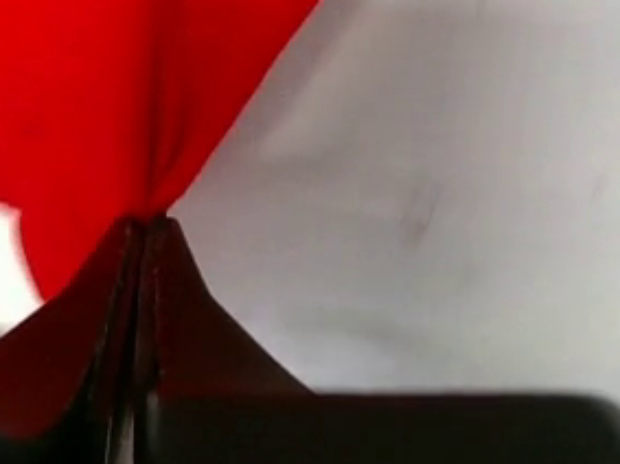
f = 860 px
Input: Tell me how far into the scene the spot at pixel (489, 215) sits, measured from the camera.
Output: 16.4 centimeters.
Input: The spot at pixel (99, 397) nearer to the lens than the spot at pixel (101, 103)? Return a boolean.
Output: True
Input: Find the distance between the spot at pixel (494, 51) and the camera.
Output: 14.2 centimeters.
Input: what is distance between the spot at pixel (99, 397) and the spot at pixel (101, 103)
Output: 8.5 centimeters.
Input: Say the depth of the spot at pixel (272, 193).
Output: 16.8 centimeters.
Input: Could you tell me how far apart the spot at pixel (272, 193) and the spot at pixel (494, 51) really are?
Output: 5.0 centimeters.
